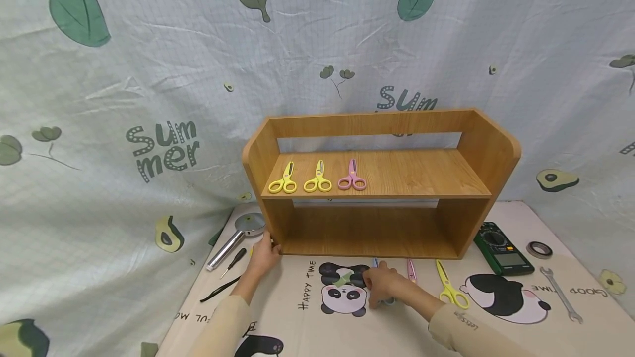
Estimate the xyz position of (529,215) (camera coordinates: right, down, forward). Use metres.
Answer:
(0.633, 0.124, 0.719)

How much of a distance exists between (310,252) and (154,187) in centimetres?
42.0

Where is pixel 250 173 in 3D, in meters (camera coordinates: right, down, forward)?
(-0.141, -0.011, 0.485)

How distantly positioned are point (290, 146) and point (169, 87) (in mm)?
316

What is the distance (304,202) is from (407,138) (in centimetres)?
42.0

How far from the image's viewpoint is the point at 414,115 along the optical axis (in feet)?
1.848

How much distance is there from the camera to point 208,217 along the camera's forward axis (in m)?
0.693

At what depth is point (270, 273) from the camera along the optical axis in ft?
2.091

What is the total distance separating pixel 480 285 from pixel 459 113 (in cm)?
45.7

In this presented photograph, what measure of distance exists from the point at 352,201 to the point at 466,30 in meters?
0.572

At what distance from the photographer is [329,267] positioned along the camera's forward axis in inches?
25.20

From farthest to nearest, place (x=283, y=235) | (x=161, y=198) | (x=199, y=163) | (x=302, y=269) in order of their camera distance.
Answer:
(x=283, y=235) → (x=302, y=269) → (x=199, y=163) → (x=161, y=198)

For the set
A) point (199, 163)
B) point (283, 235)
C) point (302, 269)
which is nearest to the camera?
point (199, 163)

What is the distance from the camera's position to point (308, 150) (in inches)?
26.13

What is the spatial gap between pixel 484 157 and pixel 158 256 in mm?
719

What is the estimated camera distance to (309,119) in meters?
0.588

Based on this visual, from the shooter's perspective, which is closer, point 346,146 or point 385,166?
point 385,166

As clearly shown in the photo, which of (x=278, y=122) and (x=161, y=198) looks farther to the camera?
(x=278, y=122)

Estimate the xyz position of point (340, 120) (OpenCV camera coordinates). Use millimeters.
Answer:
(50, -159, 578)

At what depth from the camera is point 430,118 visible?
56.4 cm

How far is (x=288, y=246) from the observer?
686 millimetres

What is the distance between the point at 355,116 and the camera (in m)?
0.572

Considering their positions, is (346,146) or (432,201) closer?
(346,146)
